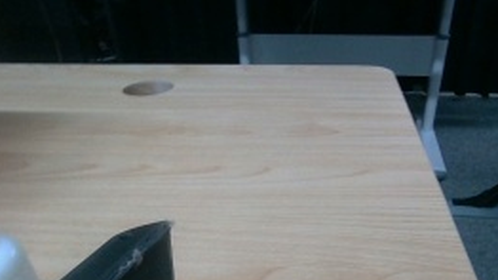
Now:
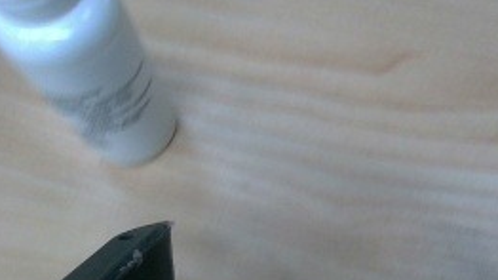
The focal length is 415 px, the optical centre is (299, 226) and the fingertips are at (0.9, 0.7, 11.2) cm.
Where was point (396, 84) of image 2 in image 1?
out of view
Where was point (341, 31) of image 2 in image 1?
[218, 261]
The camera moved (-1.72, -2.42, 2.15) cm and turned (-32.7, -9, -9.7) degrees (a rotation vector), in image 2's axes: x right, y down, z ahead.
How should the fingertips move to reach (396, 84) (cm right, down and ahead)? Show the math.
Same point in image 1: out of view, so can't triangulate
Depth ~ 15.0 cm
Right of the camera = (x - centre x) * depth / focal length = (396 - 299) * 15.0 / 415 = 3.5 cm
Down from the camera = (y - centre y) * depth / focal length = (84 - 226) * 15.0 / 415 = -5.1 cm
Offset = (right, down, depth) - fingertips = (3.5, -5.1, 15.0) - (0.9, 0.7, 11.2) = (2.6, -5.8, 3.8) cm
Between the fingers? no
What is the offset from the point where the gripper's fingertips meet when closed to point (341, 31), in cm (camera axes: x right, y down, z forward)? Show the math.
Same point in image 1: (218, 261)
Lens distortion: small
With the camera's turn undone = (218, 261) rotated by (32.7, 9, 9.7) degrees = (296, -2)
Shift in x = 296 - 341 = -45 px
Pixels from centre = 296 - 299 = -3 px
Depth = (focal length * move right - pixels from centre * move ahead) / shift = (415 * (-1.72) - (-3) * 2.15) / (-45) = (-713.8 - (-6.45)) / (-45) = -707.35 / (-45) = 15.7 cm
Right of the camera = (x - centre x) * depth / focal length = (341 - 299) * 15.7 / 415 = 1.6 cm
Down from the camera = (y - centre y) * depth / focal length = (31 - 226) * 15.7 / 415 = -7.4 cm
Offset = (right, down, depth) - fingertips = (1.6, -7.4, 15.7) - (0.9, 0.7, 11.2) = (0.7, -8.1, 4.5) cm
Between the fingers? no
